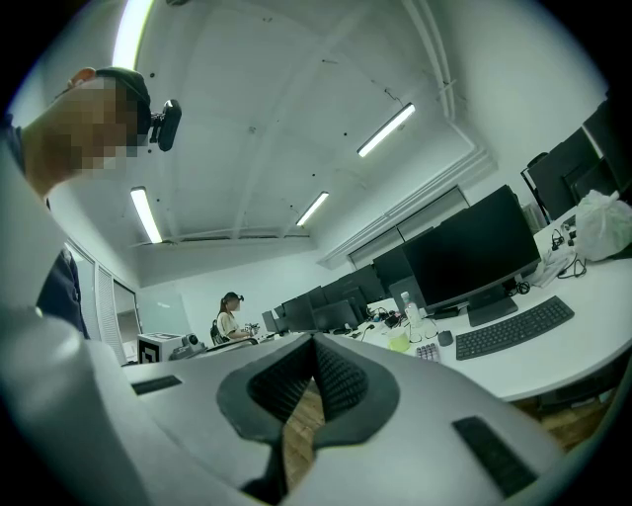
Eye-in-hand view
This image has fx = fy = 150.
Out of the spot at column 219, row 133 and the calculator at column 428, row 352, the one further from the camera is the spot at column 219, row 133.
